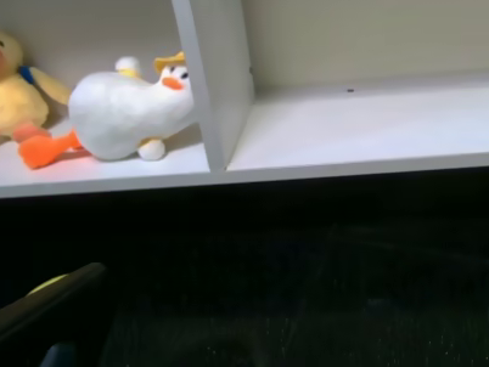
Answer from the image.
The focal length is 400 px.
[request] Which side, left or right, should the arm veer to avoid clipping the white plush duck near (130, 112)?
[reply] Right.
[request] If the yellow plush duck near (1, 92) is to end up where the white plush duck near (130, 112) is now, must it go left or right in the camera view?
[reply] Right.
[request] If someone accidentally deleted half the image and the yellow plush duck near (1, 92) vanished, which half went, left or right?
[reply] Left.
